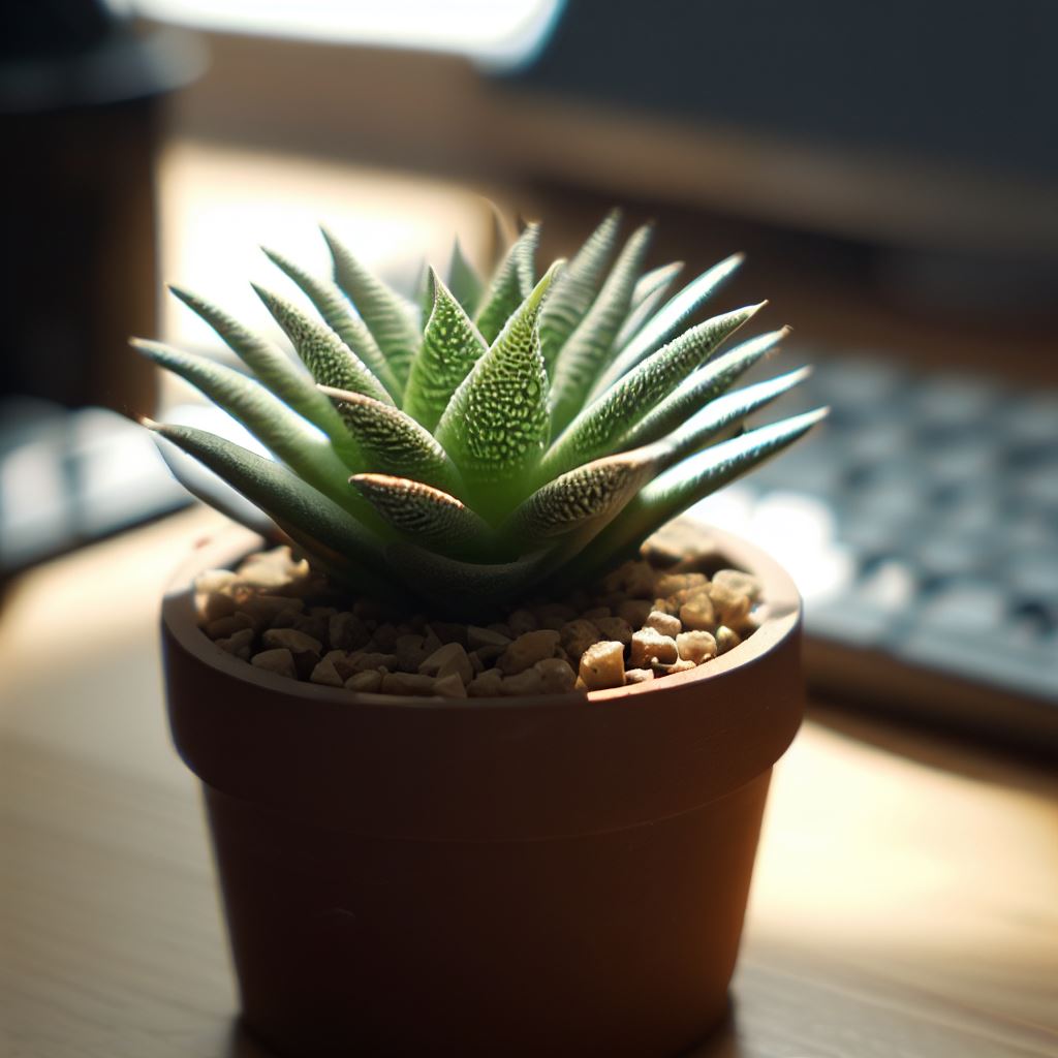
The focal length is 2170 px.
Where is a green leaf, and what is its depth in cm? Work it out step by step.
Pixel: (500, 412)
Edges: (479, 510), (554, 265)
Span in pixels = √((554 − 479)² + (510 − 265)²) = 256 px
Real span ≈ 3.0 cm
Depth = focal length × real span / span in pixels = 2170 × 3.0 / 256 = 25.4 cm
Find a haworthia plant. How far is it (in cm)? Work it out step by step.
Pixel: (488, 416)
Edges: (165, 438), (821, 411)
Span in pixels = √((821 − 165)² + (438 − 411)²) = 657 px
Real span ≈ 8.0 cm
Depth = focal length × real span / span in pixels = 2170 × 8.0 / 657 = 26.4 cm
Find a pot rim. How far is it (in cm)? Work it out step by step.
Pixel: (712, 670)
Edges: (167, 627), (791, 632)
Span in pixels = √((791 − 167)² + (632 − 627)²) = 624 px
Real span ≈ 7.7 cm
Depth = focal length × real span / span in pixels = 2170 × 7.7 / 624 = 26.8 cm
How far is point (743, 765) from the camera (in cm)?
25.8
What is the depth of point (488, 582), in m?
0.26
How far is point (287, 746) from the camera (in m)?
0.25
